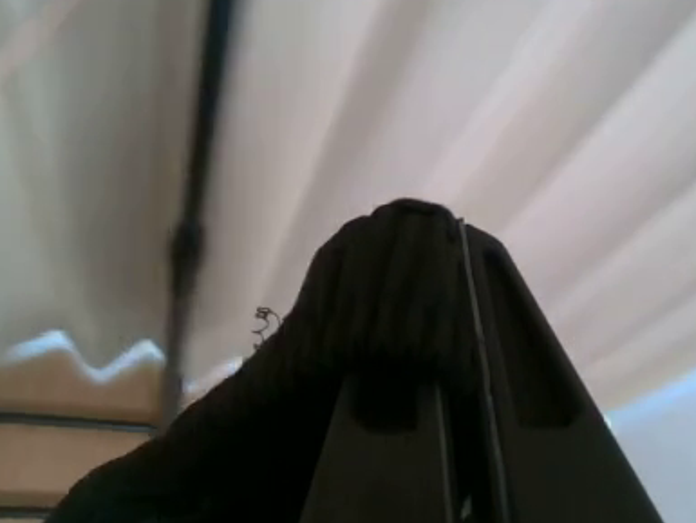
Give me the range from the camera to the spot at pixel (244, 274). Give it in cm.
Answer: 99.0 cm
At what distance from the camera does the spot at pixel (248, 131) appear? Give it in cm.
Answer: 66.6 cm
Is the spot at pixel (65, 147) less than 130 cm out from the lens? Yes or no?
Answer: yes
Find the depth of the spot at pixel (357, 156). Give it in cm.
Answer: 74.4 cm
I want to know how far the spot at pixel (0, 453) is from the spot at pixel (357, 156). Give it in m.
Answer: 0.891 m
